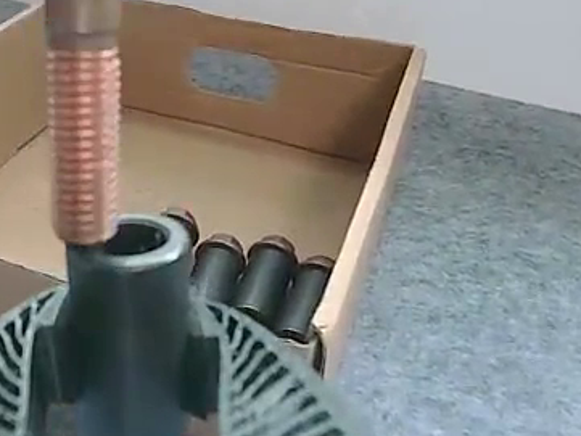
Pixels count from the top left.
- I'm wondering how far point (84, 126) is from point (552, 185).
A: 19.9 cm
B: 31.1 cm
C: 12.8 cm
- B
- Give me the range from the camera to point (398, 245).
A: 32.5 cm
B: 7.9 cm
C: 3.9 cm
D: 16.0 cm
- A
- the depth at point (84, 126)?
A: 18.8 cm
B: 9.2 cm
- B
